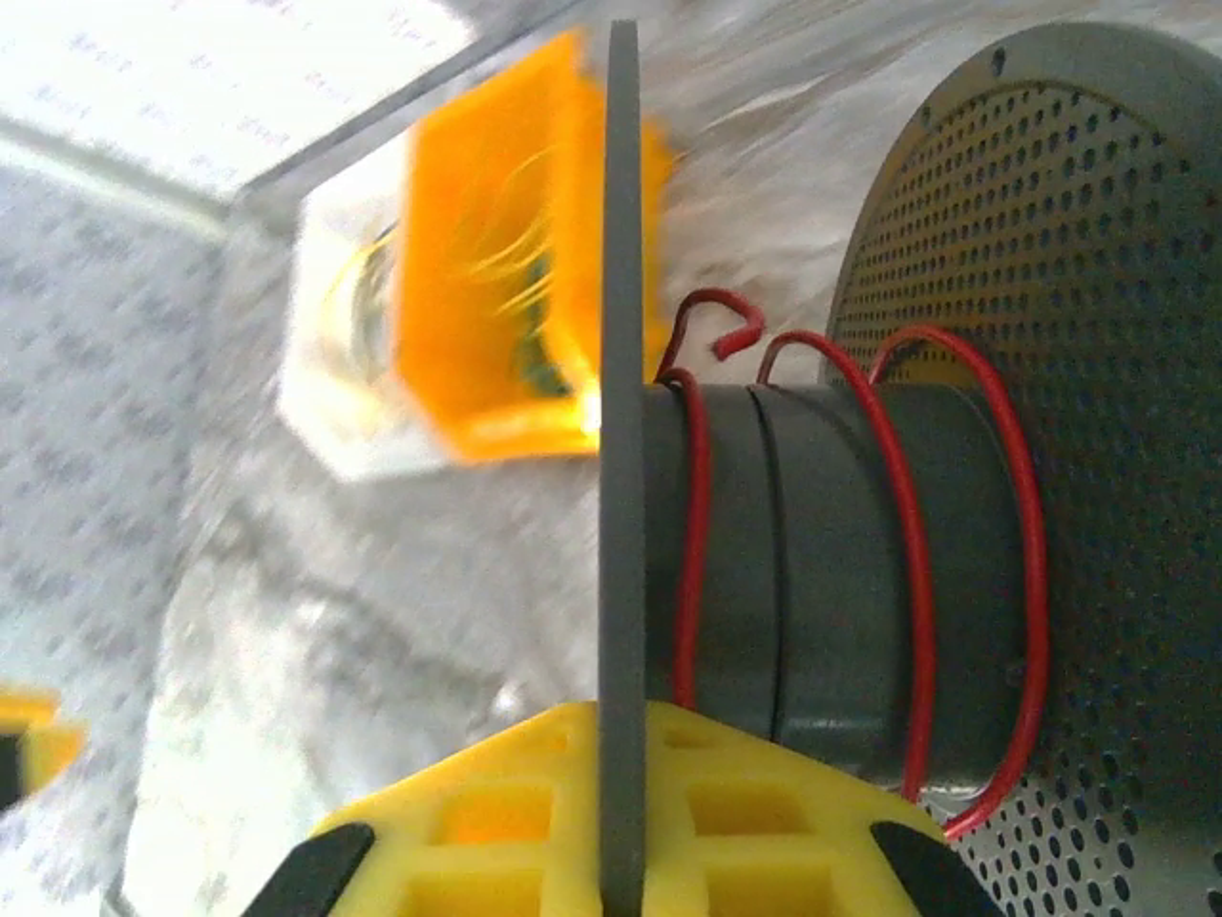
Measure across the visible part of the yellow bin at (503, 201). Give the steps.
Physical size ≈ 18.7 cm
Edge pixels: (497, 459), (502, 74)
Size in the image = √((502 - 497)² + (459 - 74)²) = 385 px
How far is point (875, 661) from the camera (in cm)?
12.5
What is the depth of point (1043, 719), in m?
0.118
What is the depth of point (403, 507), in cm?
49.3
